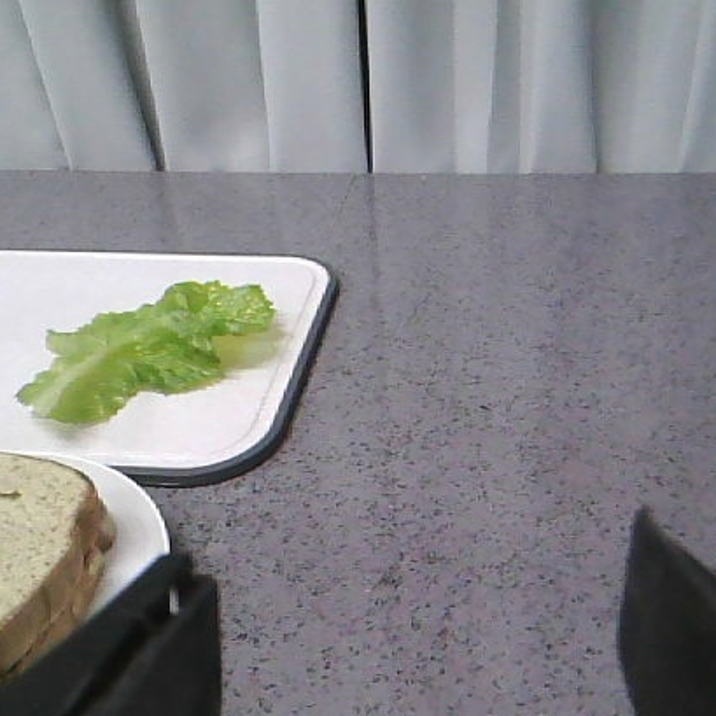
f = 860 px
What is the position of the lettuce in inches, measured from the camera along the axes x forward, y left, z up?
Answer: (19.5, 5.5, 0.5)
